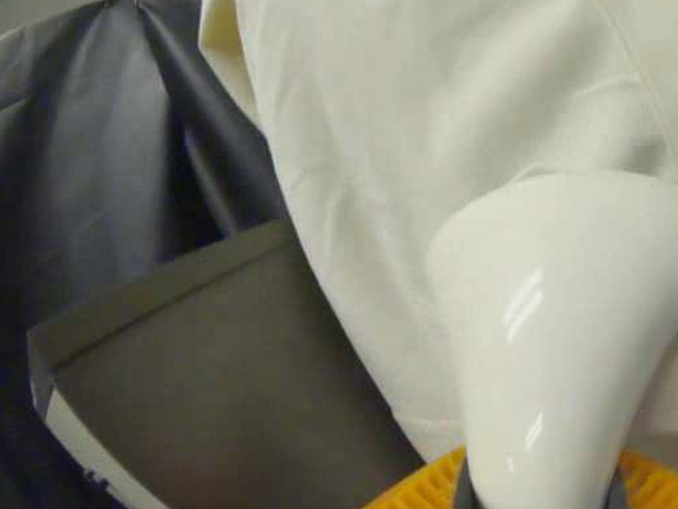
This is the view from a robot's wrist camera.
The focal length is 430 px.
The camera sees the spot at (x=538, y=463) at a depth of 9 cm.
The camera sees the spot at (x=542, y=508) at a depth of 8 cm.
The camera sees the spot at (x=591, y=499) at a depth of 8 cm.
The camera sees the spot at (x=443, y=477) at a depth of 11 cm.
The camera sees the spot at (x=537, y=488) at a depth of 9 cm.
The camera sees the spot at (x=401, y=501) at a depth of 10 cm.
